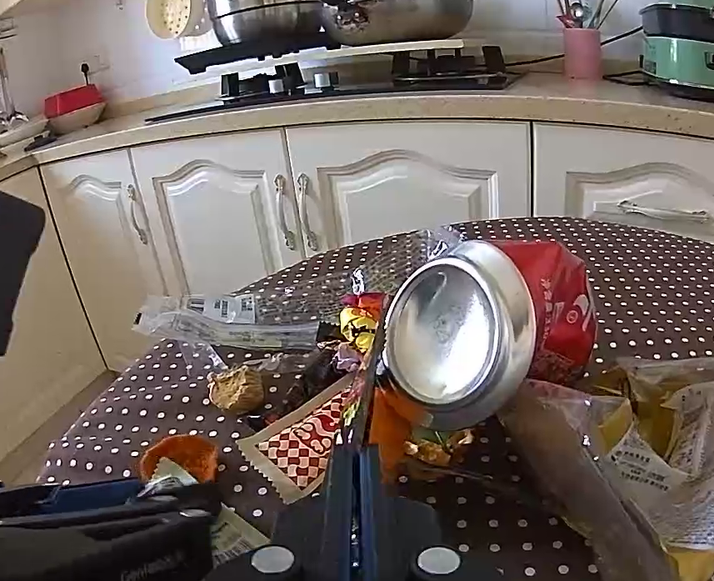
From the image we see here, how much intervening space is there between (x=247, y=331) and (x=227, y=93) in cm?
96.9

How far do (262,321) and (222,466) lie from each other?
114mm

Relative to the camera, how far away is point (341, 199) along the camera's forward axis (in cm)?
85.2

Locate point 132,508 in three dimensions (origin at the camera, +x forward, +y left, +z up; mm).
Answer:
(123, 62, -59)

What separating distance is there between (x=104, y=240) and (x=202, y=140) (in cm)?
46.0

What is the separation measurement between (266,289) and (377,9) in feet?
2.232

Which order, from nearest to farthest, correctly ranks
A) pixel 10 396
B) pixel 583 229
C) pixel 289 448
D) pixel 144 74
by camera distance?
pixel 289 448, pixel 583 229, pixel 10 396, pixel 144 74

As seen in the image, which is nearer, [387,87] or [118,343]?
[387,87]

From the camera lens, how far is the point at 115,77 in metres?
1.641

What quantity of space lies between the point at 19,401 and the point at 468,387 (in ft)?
4.634

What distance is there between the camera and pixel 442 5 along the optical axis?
0.845 metres

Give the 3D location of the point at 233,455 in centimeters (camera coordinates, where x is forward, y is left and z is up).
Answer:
(22.3, 5.7, -7.5)

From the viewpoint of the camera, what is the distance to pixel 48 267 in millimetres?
1237

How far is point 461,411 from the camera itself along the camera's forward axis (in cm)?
15.3

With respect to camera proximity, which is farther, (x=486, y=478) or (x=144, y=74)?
(x=144, y=74)

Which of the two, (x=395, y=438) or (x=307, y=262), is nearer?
(x=395, y=438)

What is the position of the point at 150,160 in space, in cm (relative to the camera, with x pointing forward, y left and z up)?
(99.0, 42.8, 27.7)

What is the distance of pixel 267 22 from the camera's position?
39.52 inches

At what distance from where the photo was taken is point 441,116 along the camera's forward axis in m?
0.708

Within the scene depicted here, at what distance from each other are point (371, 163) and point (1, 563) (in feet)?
2.550

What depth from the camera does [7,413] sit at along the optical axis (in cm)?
112.0

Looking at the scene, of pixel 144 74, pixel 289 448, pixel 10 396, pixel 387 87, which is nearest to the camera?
pixel 289 448

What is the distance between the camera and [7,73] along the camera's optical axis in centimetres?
146.8
